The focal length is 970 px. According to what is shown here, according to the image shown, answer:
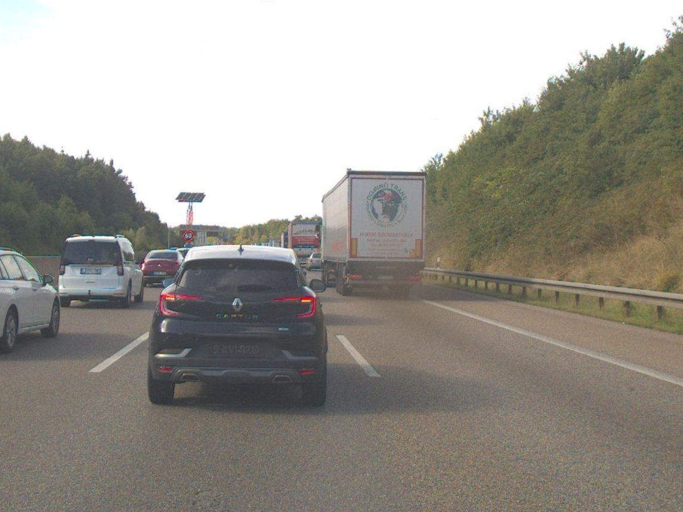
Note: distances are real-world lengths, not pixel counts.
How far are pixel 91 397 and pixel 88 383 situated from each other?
1051 mm

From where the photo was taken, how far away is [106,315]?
22370 millimetres

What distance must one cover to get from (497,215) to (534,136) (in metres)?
25.6

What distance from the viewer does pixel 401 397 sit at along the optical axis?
10391 mm

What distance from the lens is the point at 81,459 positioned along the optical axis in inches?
278

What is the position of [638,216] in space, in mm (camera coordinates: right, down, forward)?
(11362, -1441, 37831)

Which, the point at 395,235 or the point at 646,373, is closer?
the point at 646,373

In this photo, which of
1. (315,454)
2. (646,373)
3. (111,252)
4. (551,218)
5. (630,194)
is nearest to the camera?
(315,454)

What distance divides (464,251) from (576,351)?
46.8 meters

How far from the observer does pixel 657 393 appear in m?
11.1

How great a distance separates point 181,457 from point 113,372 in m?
5.03

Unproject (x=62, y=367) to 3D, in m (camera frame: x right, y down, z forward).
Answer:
(-3.57, 1.36, 12.25)

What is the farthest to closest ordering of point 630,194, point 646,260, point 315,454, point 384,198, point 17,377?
point 630,194, point 646,260, point 384,198, point 17,377, point 315,454

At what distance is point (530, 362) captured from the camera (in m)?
13.9

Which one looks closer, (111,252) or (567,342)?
(567,342)

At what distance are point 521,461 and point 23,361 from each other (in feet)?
26.1

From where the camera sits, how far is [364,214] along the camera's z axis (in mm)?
31296

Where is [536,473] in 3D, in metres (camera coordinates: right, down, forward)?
(1.36, 1.45, 6.88)

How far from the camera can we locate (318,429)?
8.61 metres

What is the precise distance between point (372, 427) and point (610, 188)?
42.0m

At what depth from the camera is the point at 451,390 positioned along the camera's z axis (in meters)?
11.0

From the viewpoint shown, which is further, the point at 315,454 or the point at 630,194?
the point at 630,194

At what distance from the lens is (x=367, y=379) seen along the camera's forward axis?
11.7 m
